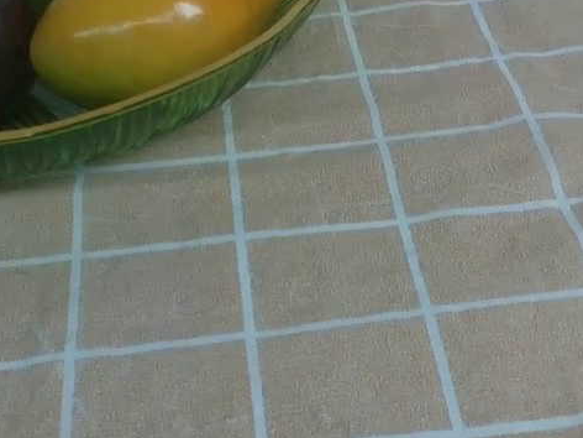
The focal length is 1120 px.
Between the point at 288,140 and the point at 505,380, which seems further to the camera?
the point at 288,140

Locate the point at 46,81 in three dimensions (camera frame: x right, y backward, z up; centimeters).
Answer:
(-7.6, -34.9, 4.3)

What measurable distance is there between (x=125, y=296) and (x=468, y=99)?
135mm

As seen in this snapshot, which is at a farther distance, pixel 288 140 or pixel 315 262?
pixel 288 140

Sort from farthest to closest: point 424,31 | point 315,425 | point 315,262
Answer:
1. point 424,31
2. point 315,262
3. point 315,425

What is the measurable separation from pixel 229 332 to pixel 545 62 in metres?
0.157

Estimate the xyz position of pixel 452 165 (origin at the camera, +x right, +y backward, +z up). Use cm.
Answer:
(4.9, -34.4, 1.6)

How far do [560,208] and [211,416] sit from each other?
121 mm

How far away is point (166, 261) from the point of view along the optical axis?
12.58 inches

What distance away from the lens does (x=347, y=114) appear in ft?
1.203

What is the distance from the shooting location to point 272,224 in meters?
0.328

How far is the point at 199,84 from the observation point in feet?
1.064

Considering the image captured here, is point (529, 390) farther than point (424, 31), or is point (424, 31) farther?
point (424, 31)

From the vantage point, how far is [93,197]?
0.343 meters

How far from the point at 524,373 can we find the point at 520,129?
10.1 cm

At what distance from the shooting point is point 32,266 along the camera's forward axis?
321mm

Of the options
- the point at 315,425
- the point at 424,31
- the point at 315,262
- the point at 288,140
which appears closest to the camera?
the point at 315,425

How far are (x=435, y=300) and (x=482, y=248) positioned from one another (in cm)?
2.5

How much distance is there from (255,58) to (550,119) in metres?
0.097

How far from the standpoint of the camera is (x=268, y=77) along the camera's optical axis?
15.19 inches

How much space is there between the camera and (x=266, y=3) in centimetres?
36.5

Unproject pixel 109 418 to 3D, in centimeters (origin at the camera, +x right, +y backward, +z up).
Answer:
(-4.5, -27.8, -5.0)

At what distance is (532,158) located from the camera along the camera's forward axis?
0.344 meters
